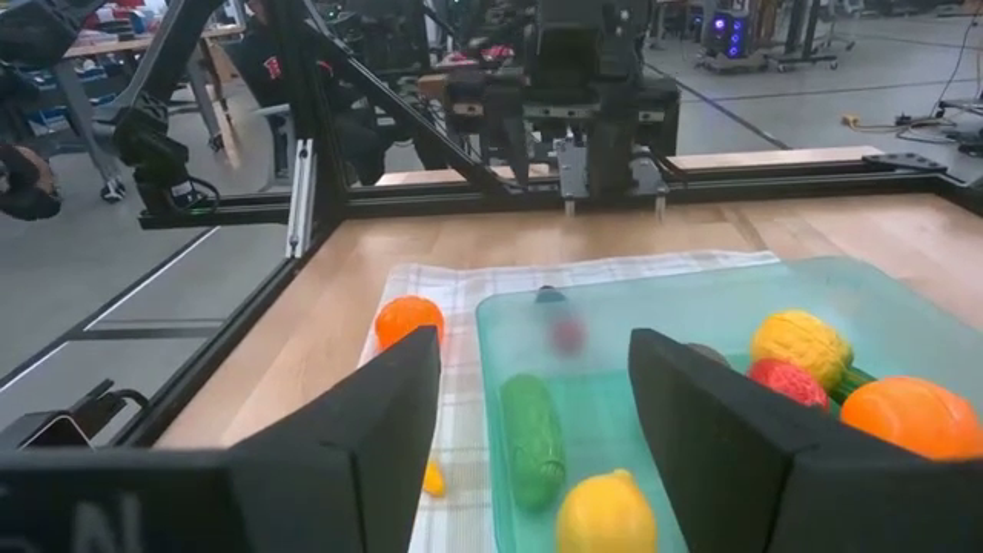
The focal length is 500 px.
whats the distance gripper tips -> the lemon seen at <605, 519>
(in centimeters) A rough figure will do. roughly 14 centimeters
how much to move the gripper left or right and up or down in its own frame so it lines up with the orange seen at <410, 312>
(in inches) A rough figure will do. 3 inches to the left; 4 inches down
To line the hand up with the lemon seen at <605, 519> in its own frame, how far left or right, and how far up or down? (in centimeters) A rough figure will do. 4 centimeters to the right; 11 centimeters down
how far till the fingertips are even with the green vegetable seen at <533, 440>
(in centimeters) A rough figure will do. roughly 12 centimeters
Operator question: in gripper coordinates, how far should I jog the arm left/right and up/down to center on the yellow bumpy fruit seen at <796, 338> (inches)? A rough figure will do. 7 inches to the right; 3 inches down
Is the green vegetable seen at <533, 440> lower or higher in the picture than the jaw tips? lower
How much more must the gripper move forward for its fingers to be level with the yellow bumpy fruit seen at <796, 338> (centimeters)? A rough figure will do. roughly 17 centimeters
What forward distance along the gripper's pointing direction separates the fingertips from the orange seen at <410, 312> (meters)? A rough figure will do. roughly 0.24 meters
